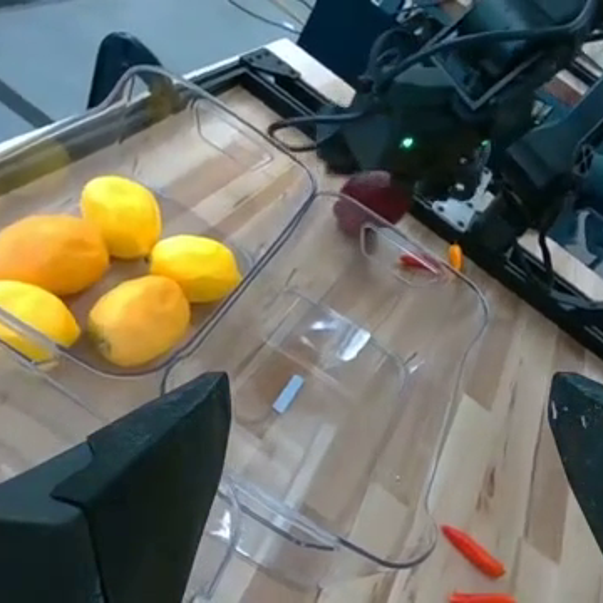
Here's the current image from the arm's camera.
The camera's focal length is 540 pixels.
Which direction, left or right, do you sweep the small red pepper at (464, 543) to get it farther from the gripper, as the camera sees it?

Right.

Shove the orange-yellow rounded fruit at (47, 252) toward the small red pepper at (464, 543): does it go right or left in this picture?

Right.

